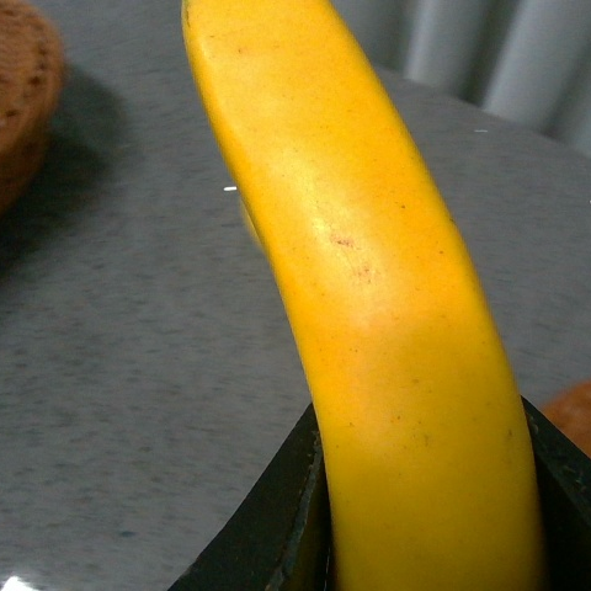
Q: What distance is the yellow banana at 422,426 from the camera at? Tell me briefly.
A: From the lens, the yellow banana at 422,426 is about 67mm away.
